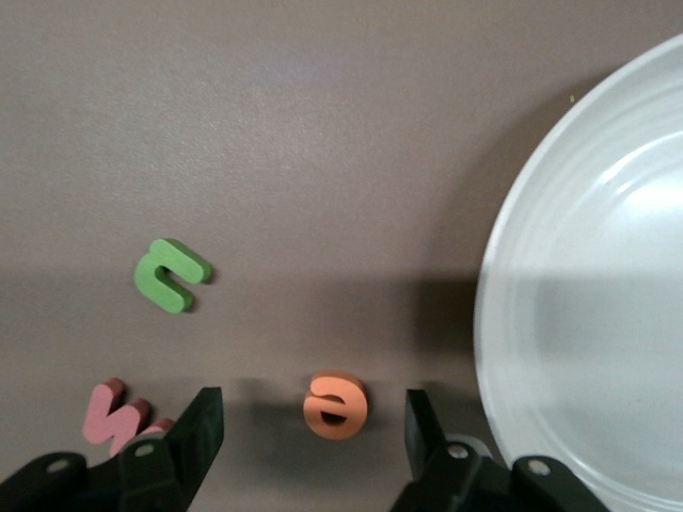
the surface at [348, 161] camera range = 16.0 centimetres
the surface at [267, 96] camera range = 16.0 centimetres
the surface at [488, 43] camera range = 15.4 centimetres
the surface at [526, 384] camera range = 15.4 centimetres
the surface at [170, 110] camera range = 16.3 centimetres
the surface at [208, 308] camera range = 16.8 centimetres
